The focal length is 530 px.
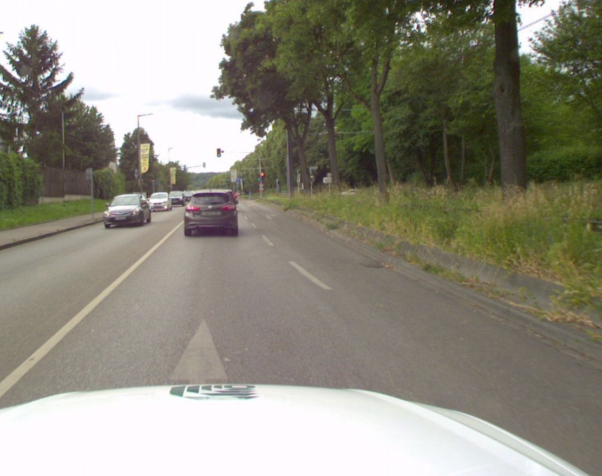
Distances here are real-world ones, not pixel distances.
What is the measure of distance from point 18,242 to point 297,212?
56.0ft

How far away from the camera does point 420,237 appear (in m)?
11.2

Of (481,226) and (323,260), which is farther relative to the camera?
(323,260)

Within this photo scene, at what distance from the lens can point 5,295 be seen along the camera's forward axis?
7.57 m

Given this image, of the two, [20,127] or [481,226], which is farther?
[20,127]

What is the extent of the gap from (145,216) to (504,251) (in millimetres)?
18651

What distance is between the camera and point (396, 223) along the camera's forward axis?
13.0 m

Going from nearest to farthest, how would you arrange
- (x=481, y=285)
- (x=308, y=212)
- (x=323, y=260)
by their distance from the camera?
1. (x=481, y=285)
2. (x=323, y=260)
3. (x=308, y=212)

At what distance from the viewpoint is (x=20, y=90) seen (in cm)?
3864

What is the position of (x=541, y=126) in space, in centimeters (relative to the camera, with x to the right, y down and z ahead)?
(1451, -700, 3570)

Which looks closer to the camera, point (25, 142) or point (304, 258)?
point (304, 258)

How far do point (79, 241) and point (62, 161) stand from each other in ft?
87.1

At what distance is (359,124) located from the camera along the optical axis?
60.4 m

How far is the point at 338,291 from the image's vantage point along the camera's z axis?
7.91 meters

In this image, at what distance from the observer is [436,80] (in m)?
38.5

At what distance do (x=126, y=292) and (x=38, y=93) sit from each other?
38.3m

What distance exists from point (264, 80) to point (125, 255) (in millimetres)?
15060

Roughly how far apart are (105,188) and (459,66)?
32520 millimetres

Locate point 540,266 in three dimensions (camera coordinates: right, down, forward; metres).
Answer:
(2.91, 0.32, 7.41)

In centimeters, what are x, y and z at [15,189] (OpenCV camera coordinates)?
(-1537, -247, 2580)

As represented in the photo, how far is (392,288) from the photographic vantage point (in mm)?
8211

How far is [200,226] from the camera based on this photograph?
16.0m

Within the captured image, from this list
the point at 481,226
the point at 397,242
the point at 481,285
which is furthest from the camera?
the point at 397,242
